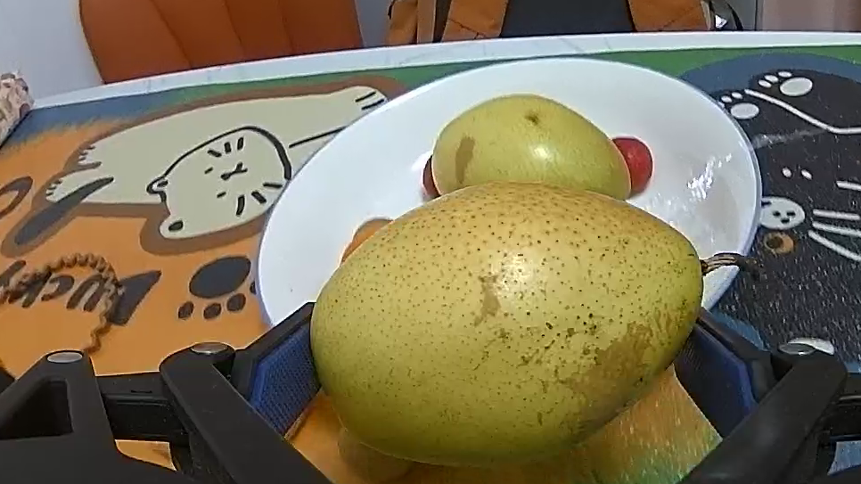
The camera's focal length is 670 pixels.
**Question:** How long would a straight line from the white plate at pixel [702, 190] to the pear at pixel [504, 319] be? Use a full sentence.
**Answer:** From the white plate at pixel [702, 190] to the pear at pixel [504, 319] it is 169 millimetres.

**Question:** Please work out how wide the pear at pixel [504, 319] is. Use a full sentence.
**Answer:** The real width of the pear at pixel [504, 319] is roughly 72 millimetres.

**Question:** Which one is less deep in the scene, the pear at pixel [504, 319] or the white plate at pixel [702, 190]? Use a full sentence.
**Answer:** In this photo, of the pear at pixel [504, 319] and the white plate at pixel [702, 190], the one closer to the camera is the pear.

